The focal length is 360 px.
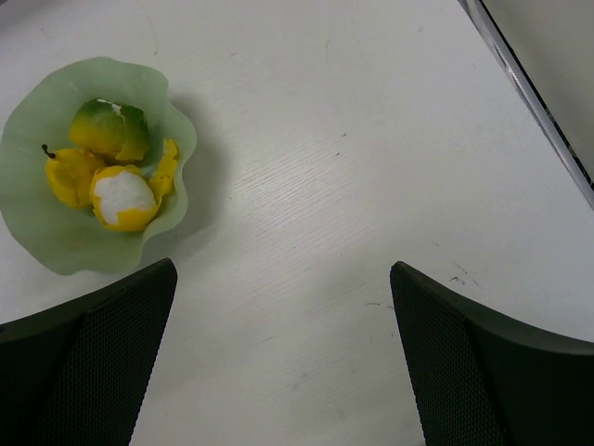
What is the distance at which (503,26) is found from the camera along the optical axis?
1.273 feet

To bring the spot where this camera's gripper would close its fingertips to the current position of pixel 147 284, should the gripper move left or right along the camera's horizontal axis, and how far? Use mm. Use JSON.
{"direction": "left", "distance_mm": 45}

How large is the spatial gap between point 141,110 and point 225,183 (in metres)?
0.121

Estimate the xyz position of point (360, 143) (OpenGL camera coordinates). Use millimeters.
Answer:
(67, 90, -385)

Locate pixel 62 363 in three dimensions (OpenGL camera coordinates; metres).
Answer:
(-0.051, -0.030, -0.079)

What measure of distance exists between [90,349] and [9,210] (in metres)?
0.384

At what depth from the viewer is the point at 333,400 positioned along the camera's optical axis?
0.367 m

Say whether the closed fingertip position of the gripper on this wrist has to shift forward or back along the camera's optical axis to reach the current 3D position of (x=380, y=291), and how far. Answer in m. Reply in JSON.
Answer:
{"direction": "forward", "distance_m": 0.219}

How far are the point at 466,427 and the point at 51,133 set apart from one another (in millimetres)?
471

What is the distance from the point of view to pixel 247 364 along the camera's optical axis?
38.3 centimetres

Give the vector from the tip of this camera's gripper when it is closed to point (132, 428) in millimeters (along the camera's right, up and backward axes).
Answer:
(-46, -47, 35)

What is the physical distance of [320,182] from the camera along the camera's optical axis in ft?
1.271

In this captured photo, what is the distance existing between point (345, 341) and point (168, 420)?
0.213 m

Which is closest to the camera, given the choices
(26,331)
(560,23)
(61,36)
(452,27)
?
(26,331)

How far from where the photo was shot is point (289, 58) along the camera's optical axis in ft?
1.329

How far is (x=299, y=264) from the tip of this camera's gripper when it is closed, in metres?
0.235

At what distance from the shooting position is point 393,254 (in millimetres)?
370

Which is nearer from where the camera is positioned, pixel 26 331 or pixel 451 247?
pixel 26 331

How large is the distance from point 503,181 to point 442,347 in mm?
319

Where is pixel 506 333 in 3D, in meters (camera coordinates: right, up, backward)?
(0.045, -0.023, -0.078)

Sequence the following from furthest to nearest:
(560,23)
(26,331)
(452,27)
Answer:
(452,27) → (560,23) → (26,331)

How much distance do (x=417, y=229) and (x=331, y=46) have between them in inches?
8.67

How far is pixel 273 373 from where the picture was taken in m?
0.378

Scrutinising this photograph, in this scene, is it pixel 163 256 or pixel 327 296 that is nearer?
pixel 327 296

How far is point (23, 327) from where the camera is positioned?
0.080 m

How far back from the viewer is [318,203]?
38.6 cm
